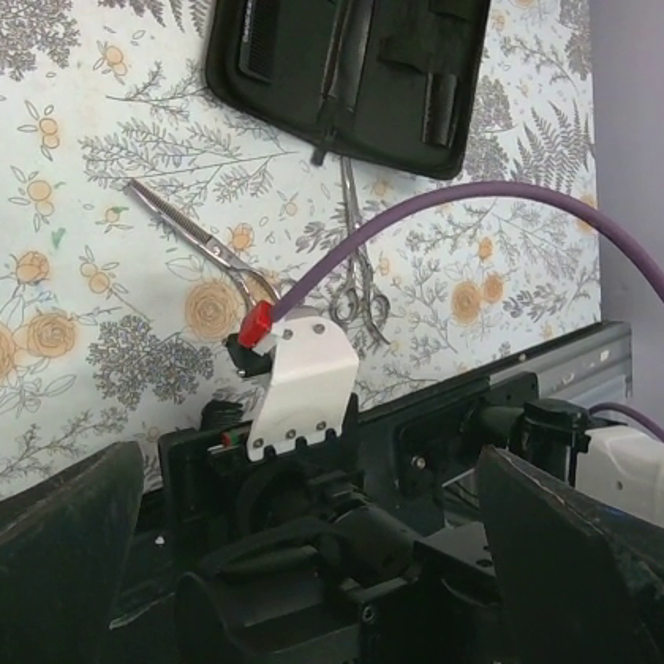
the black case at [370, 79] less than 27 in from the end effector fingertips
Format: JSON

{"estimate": true}

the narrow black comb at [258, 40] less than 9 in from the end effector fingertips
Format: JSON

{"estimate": false}

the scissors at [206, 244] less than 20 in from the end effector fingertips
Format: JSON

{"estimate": true}

